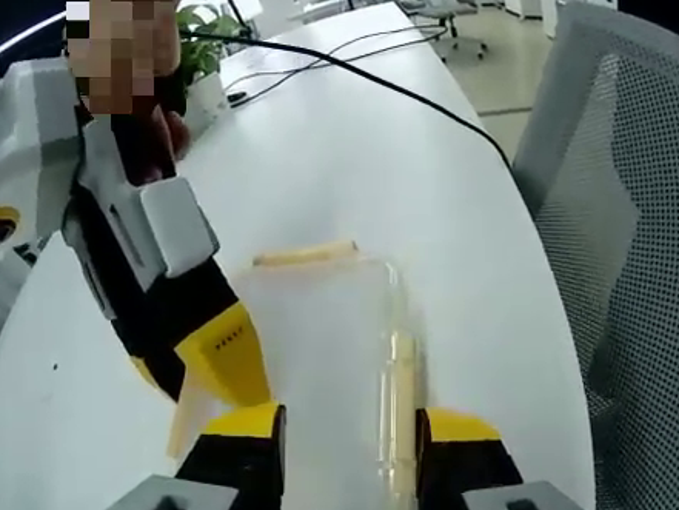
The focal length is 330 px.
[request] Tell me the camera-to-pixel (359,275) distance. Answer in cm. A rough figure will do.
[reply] 25
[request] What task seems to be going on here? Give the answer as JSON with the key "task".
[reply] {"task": "handling a clear plastic container on a table with grippers"}
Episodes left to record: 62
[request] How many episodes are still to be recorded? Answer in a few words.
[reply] 62 episodes
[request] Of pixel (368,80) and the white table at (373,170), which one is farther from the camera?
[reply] pixel (368,80)
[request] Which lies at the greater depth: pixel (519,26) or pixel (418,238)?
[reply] pixel (519,26)
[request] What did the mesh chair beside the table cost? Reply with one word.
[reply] Unknown
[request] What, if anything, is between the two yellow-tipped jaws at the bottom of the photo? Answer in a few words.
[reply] The side of a clear plastic container
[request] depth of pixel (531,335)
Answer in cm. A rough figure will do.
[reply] 17
